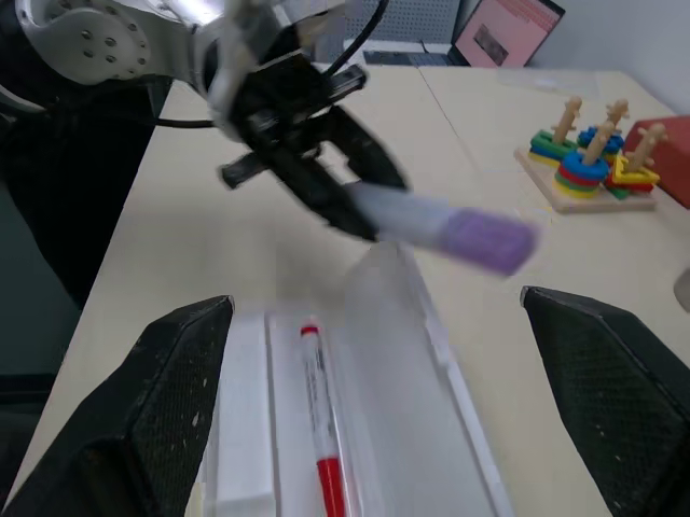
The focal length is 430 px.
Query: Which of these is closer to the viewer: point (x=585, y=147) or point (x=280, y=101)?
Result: point (x=280, y=101)
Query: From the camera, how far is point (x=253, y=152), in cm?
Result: 23.9 cm
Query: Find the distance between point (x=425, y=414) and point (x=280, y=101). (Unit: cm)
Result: 17.8 cm
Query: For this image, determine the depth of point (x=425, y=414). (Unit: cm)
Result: 22.1 cm
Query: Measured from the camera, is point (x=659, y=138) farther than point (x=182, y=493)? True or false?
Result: true
